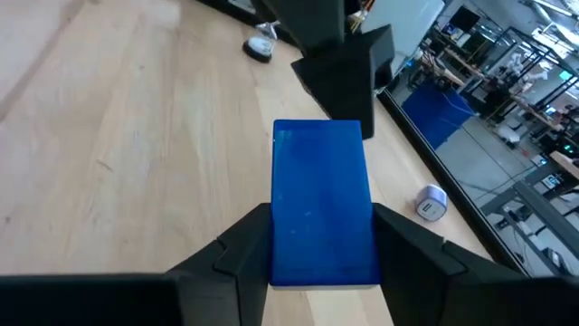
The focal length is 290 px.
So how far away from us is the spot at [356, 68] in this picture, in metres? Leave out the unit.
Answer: 0.15
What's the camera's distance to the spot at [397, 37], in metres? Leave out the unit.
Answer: 0.49
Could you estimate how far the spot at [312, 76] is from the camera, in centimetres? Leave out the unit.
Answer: 16
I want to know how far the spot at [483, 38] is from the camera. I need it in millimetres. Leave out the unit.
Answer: 4472
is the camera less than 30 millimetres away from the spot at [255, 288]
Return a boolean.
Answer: False
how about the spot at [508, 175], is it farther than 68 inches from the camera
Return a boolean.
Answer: True
